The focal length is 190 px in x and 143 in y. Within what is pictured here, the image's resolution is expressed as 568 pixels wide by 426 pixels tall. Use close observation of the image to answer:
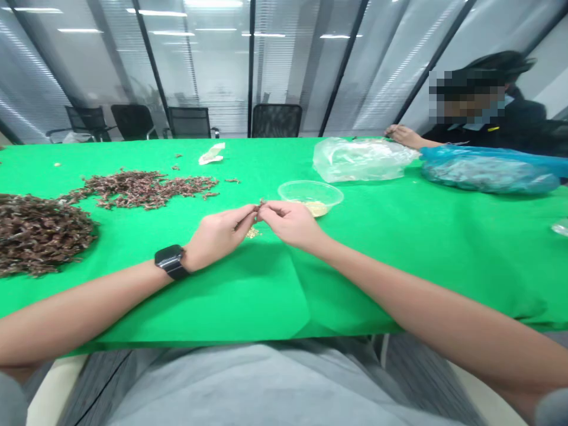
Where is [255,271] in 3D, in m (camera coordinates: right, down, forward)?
(-0.046, 0.124, 0.292)

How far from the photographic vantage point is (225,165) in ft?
2.246

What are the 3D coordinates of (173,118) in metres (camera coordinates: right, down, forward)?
(-1.228, -1.412, 1.852)

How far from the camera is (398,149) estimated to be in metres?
0.632

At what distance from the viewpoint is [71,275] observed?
229 millimetres

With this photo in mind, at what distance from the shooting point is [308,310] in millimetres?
264

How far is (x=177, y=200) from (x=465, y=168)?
799 millimetres

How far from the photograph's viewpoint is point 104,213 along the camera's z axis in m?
0.360

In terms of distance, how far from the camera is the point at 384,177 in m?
0.683

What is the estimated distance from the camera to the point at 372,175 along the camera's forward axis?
2.166 feet

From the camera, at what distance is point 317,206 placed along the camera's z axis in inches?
19.11

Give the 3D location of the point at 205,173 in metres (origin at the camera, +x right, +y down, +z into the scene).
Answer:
(-0.269, -0.181, 0.602)

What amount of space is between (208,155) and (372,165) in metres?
0.562

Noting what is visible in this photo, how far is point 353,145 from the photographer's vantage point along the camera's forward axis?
590 millimetres
